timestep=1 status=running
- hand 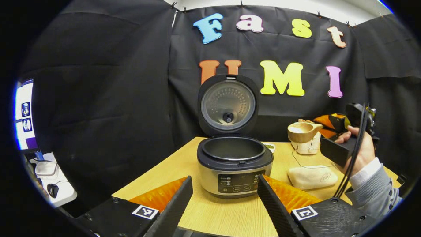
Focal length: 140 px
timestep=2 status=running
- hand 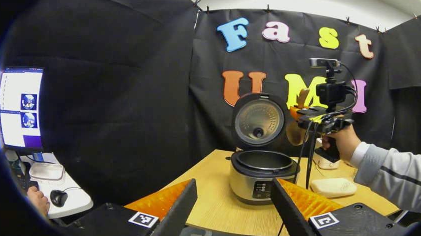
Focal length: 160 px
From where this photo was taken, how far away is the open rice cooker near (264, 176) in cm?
38.9 centimetres
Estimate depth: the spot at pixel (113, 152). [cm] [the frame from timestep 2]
74.2 centimetres
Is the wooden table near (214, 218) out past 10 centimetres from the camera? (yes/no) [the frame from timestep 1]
Yes
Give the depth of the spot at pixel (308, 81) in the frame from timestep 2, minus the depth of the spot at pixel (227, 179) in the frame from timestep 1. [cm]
66.3 centimetres
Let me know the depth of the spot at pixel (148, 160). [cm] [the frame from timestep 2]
92.7 centimetres
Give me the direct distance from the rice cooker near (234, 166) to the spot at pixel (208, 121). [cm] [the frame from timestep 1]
22.8 centimetres
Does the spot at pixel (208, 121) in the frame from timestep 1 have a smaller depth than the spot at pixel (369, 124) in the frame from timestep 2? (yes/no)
Yes
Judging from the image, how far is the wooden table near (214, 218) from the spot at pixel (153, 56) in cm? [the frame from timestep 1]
110.8 centimetres
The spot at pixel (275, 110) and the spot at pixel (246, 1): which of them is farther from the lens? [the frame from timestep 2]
The spot at pixel (246, 1)
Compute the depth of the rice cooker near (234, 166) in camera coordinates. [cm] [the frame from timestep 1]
31.1 centimetres
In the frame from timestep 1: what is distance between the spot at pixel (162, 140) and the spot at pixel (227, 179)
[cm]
83.3 centimetres
